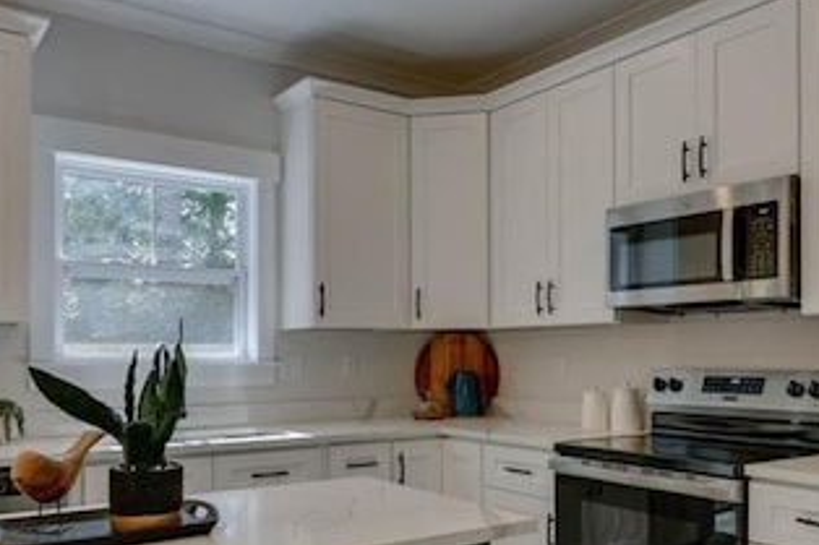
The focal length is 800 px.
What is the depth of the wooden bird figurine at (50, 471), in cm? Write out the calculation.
Edges: (10, 467), (103, 438)
Actual span ≈ 17.4 cm
Span in pixels = √((103 - 10)² + (467 - 438)²) = 97 px
Depth = focal length × actual span / span in pixels = 800 × 17.4 / 97 = 143.5 cm
